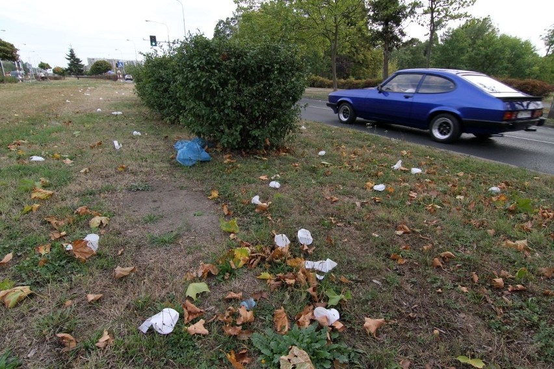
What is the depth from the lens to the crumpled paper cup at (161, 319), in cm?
187.0
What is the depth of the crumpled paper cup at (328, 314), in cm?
195.1
